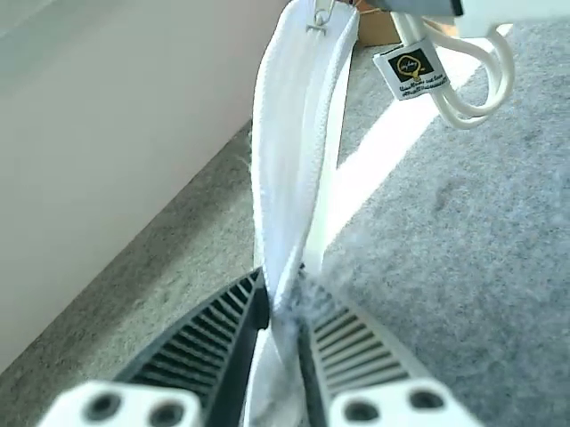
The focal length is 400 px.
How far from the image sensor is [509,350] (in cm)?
22.4

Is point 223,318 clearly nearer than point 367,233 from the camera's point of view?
Yes

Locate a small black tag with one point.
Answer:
(410,72)

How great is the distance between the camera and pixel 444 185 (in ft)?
1.068

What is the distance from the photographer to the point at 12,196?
0.413 meters

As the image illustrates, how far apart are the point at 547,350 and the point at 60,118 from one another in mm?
463

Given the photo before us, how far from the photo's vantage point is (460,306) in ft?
0.831

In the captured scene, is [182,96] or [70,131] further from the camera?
[182,96]

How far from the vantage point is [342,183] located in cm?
38.7

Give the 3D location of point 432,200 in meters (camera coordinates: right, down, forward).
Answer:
(0.117, -0.009, 0.321)

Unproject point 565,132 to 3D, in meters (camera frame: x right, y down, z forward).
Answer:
(0.212, -0.060, 0.304)

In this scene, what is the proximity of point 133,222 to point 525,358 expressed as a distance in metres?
0.433

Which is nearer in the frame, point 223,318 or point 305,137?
point 223,318

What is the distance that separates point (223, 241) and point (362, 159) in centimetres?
16.4

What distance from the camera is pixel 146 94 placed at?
47.4cm

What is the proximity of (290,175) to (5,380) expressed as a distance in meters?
0.468

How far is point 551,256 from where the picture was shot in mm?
248

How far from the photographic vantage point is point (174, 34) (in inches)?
18.75
